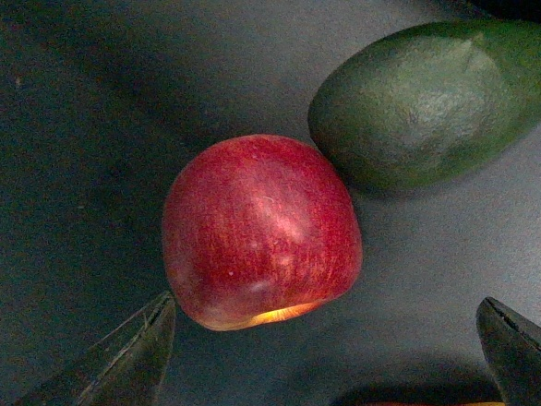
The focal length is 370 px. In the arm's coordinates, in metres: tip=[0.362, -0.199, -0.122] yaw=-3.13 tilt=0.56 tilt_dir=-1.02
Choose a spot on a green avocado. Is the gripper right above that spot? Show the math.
Green avocado: pixel (443, 92)
Going straight down, the gripper lands at: (341, 288)
Error right in the picture ≈ 0.031 m
Error up in the picture ≈ 0.064 m
Picture right, in the arm's axes = (cos(yaw), sin(yaw)) = (cos(-3.13), sin(-3.13)) = (-1.000, -0.012)
Picture up, in the arm's axes = (-sin(yaw), cos(yaw)) = (0.012, -1.000)
Move = error right × picture right + error up × picture up = 0.031 × (-1.000, -0.012) + 0.064 × (0.012, -1.000) = (-0.030, -0.064) m
Target = tip + move = (0.362, -0.199) + (-0.030, -0.064) = (0.332, -0.263) m
Distance to move = √((-0.030)² + (-0.064)²) = 0.071 m
Lined up (within 0.02 m)? 0.071 ≥ 0.02, so no
